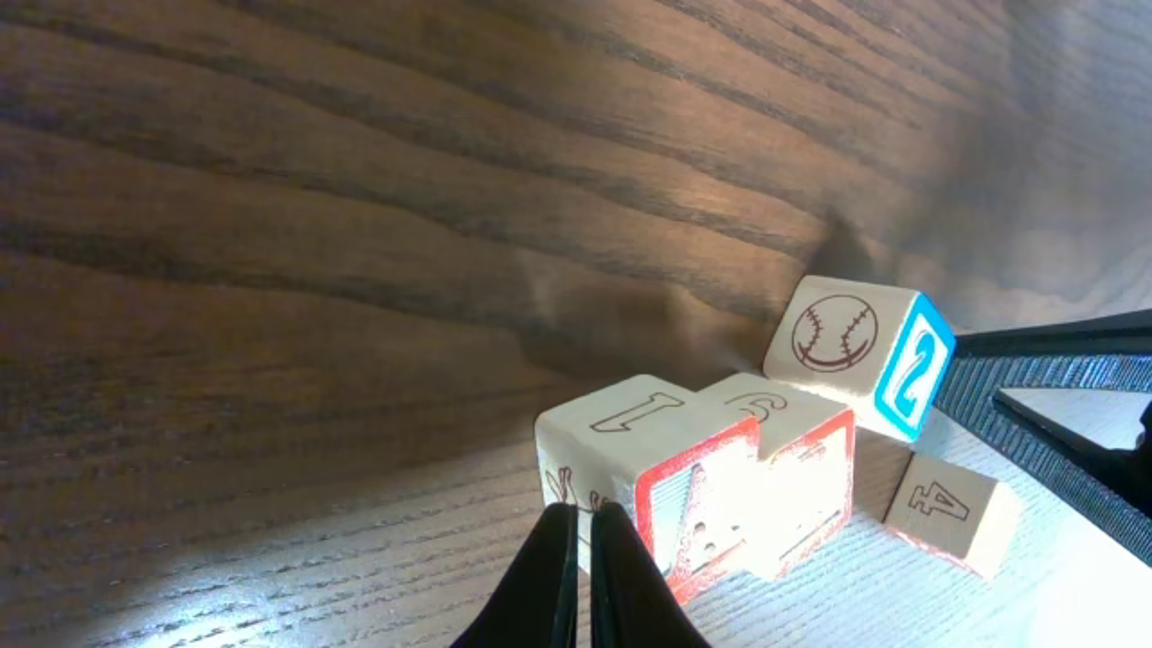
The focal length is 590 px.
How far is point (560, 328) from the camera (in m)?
0.11
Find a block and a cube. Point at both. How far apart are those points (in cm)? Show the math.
Block: pixel (861, 348), depth ≈ 13.6 cm
Cube: pixel (798, 512), depth ≈ 12.0 cm
Difference across the image ≈ 3.9 cm
Depth difference = 13.6 − 12.0 = 1.6 cm
Total distance = √(difference across the image² + depth difference²) = √(3.9² + 1.6²) = 4.2 cm
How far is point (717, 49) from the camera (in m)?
0.12
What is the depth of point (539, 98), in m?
0.10
